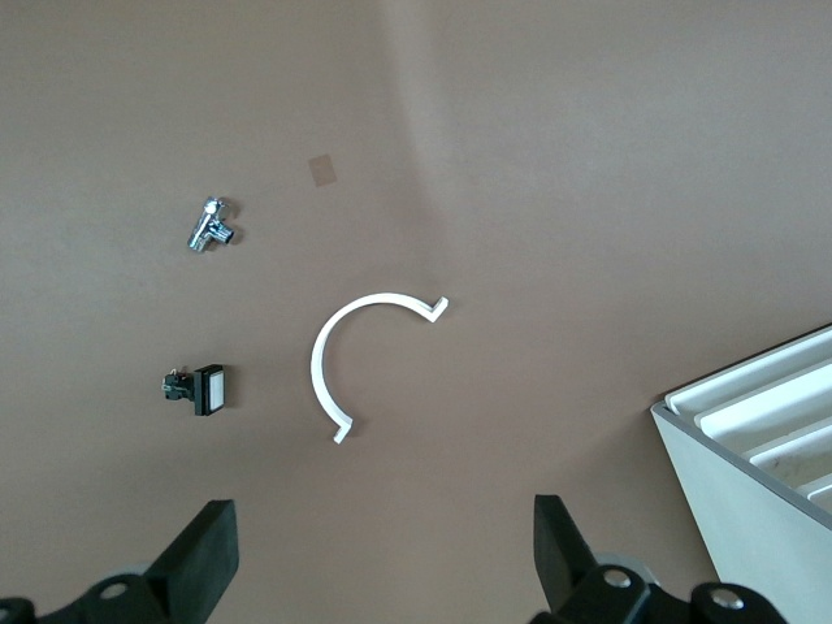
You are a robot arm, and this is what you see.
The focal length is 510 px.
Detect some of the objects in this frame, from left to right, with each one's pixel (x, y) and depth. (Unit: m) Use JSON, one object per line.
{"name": "silver metal pipe fitting", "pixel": [209, 226], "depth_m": 0.535}
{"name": "white curved plastic clip", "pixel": [432, 313], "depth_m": 0.552}
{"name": "white compartment tray", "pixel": [770, 412], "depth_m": 0.487}

